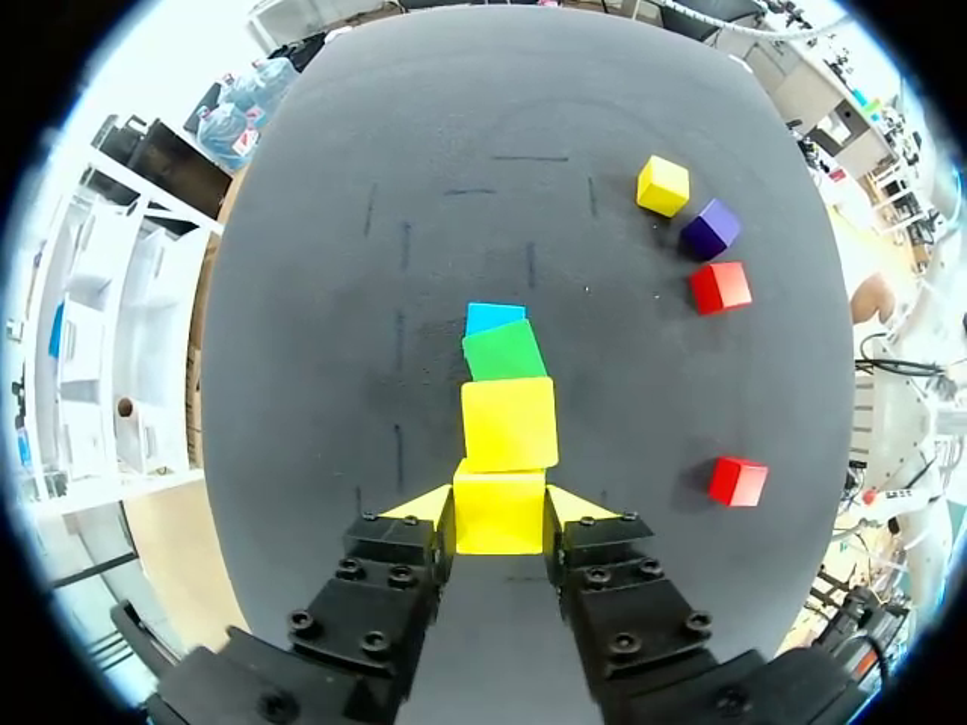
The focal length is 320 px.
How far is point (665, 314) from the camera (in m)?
0.19
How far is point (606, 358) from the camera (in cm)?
19.1
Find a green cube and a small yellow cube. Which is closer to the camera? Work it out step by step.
Green cube: pixel (502, 354), depth: about 13.4 cm
Small yellow cube: pixel (499, 506), depth: about 9.8 cm
Depths: 9.8 < 13.4
Answer: small yellow cube
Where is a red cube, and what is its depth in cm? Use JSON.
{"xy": [736, 479], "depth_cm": 15.6}
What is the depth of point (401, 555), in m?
0.07
